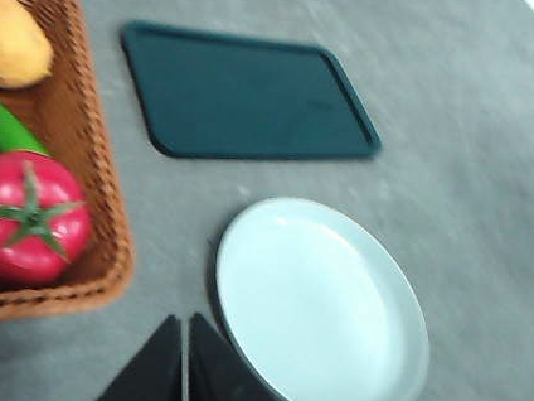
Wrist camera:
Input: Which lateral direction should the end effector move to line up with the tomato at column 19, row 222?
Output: left
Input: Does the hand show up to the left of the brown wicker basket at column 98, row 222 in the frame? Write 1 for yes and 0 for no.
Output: 0
